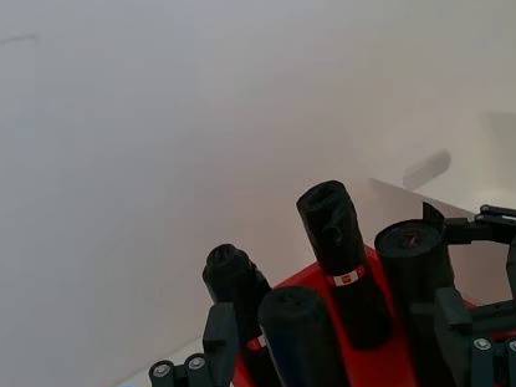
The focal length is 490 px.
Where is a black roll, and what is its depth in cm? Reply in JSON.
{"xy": [307, 351], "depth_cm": 27.4}
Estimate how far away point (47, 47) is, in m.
0.422
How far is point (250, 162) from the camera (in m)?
0.533
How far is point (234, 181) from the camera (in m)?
0.528
